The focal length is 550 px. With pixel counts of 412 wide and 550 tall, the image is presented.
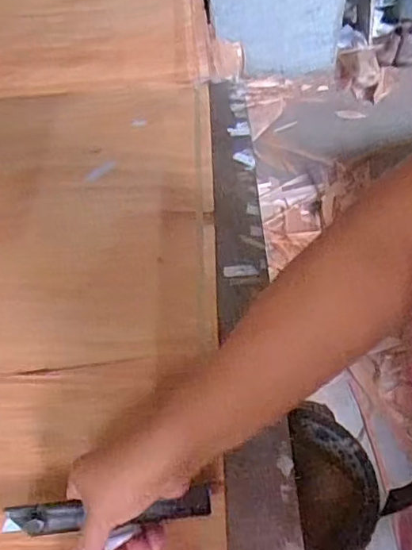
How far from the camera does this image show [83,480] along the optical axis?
370 millimetres

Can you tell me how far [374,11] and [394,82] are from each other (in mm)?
399

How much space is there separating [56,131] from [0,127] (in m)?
0.083

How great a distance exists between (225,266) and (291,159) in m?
1.606

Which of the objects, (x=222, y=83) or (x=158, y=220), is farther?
(x=222, y=83)

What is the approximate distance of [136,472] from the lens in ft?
1.166

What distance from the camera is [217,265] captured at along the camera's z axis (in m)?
0.596

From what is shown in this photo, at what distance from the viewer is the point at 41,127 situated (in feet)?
2.527

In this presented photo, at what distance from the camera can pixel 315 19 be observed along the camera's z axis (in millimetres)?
2403

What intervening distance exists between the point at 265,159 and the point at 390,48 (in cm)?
99.9

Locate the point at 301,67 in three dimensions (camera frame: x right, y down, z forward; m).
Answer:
(0.415, -0.908, 2.509)

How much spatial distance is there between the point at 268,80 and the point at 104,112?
1.818 meters

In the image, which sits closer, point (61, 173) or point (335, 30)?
point (61, 173)

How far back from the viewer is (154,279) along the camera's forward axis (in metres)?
0.576

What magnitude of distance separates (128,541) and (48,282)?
0.916 ft

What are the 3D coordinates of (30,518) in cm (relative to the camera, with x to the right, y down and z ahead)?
(-12.6, 17.4, 38.0)

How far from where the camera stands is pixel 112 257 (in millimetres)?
594

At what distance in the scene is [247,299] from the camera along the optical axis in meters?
0.564

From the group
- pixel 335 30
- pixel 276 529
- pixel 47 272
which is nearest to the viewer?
pixel 276 529

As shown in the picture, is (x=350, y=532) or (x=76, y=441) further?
(x=350, y=532)

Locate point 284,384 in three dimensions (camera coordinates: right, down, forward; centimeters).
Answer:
(5.1, 7.2, 36.5)

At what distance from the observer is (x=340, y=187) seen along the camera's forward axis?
2.004 meters

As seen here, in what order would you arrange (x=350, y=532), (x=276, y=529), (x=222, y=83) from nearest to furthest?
(x=276, y=529) → (x=350, y=532) → (x=222, y=83)
